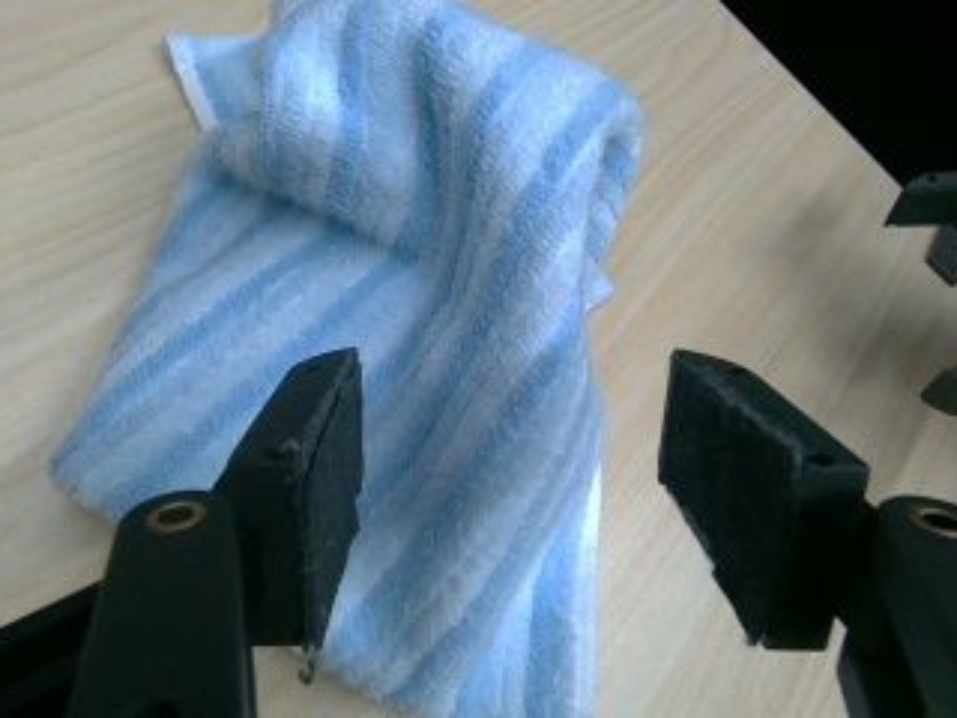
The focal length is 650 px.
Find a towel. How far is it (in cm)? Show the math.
Location: (408, 180)
Opposite edges: (120, 331), (591, 371)
Size in the image = sqrt((591 - 120)^2 + (371 - 331)^2) = 473 px
True size ≈ 11.1 cm
Distance = focal length * true size / size in the image = 650 * 11.1 / 473 = 15.3 cm
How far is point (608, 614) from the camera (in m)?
0.195
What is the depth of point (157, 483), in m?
0.139
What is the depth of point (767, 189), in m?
0.318
